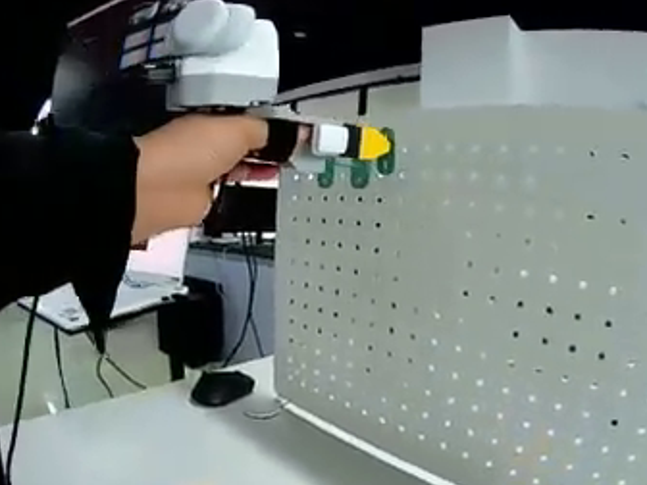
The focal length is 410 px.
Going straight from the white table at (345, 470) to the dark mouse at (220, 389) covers 235 mm.
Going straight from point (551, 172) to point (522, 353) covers 150 mm.
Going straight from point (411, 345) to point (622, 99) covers 2805 mm.
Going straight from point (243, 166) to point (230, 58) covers 84 mm.
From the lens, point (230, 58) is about 232 mm away.
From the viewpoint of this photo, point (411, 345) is 379 mm away.
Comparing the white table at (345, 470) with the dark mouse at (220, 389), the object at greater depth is the dark mouse.
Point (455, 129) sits 342 mm from the camera.
